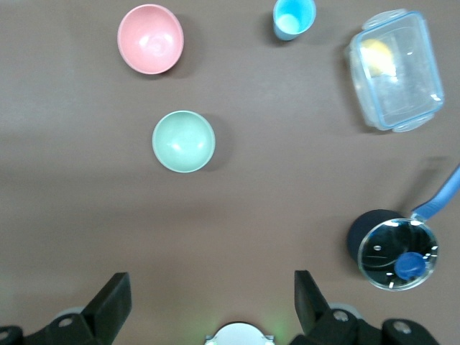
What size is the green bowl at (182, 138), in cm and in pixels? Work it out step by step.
Actual span ≈ 14.0 cm
Edge pixels: (152, 141), (215, 141)
Apparent span = 215 − 152 = 63 px
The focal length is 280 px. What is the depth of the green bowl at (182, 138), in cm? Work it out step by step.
Depth = focal length × actual span ÷ apparent span = 280 × 14.0 ÷ 63 = 62.2 cm
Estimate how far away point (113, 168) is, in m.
0.681
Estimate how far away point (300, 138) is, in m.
0.652
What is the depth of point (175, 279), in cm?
72.7
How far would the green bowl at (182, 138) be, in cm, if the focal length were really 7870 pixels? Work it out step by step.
Depth = focal length × actual span ÷ apparent span = 7870 × 14.0 ÷ 63 = 1748.9 cm
